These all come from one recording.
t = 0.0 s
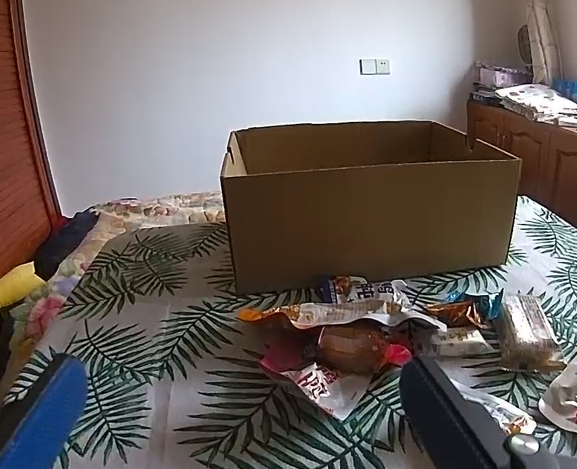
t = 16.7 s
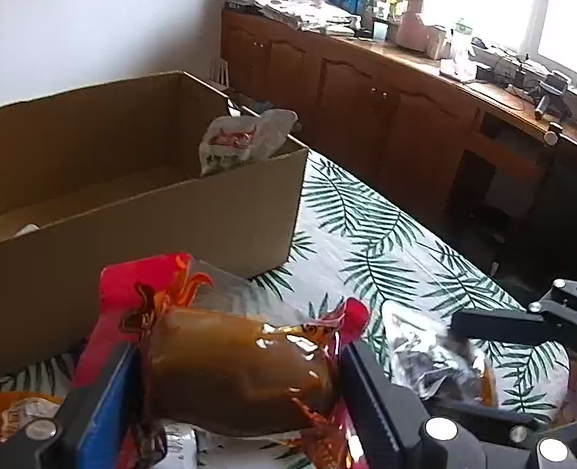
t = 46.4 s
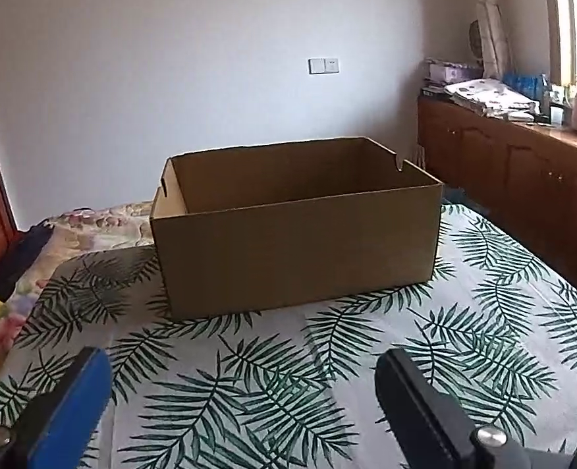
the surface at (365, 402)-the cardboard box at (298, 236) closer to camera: surface at (365, 402)
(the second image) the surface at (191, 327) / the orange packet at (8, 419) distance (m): 0.2
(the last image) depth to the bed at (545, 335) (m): 0.4
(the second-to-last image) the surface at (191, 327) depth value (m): 0.1
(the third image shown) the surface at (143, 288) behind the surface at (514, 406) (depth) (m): 0.2
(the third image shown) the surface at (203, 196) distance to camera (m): 0.6
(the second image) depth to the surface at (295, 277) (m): 0.4
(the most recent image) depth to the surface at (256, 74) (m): 2.1
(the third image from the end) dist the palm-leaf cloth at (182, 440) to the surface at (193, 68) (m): 2.1
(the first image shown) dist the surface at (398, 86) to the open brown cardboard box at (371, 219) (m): 2.0
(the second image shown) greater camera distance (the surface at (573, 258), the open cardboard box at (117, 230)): surface at (573, 258)
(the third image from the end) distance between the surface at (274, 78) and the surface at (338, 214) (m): 1.9
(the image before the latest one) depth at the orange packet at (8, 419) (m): 0.2
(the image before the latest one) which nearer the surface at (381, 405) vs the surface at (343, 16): surface at (381, 405)
